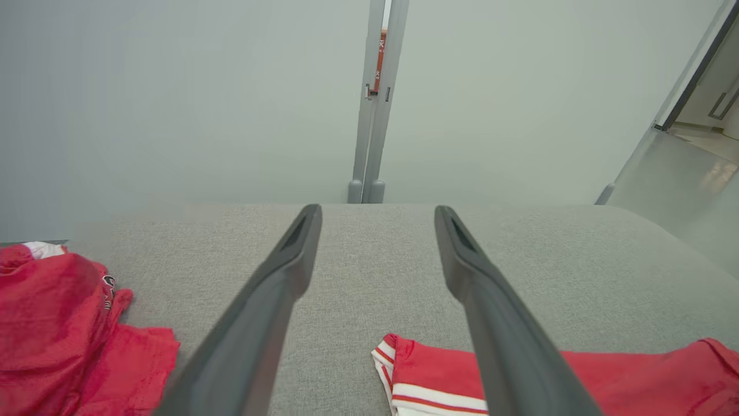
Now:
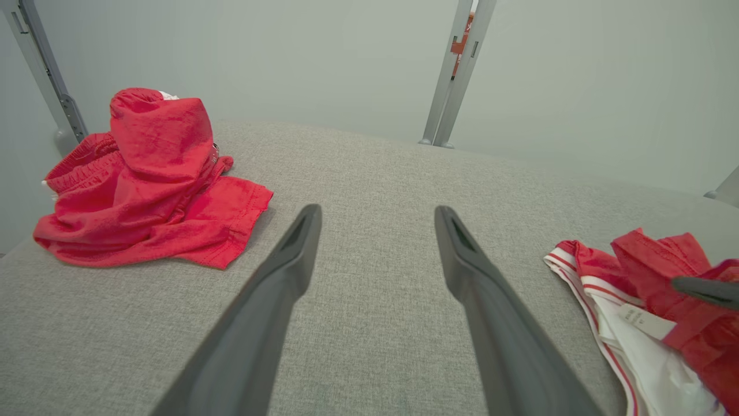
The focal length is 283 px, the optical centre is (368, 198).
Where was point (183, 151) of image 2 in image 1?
[65, 321]
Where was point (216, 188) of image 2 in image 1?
[113, 351]
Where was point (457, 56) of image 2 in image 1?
[372, 99]
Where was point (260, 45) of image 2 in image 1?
[160, 110]
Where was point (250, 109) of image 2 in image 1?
[161, 175]
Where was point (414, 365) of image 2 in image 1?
out of view
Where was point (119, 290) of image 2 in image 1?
out of view
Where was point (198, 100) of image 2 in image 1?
[73, 256]
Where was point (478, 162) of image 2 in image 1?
[402, 223]
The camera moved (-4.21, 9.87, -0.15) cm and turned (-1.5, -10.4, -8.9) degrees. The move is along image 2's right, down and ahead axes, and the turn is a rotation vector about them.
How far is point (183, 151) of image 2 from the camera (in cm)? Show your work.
Same point in image 1: (65, 321)
Lens distortion: too large to triangulate
Estimated depth ≈ 25.3 cm
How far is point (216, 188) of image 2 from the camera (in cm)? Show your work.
Same point in image 1: (113, 351)
Lens distortion: too large to triangulate
Estimated depth ≈ 26.2 cm
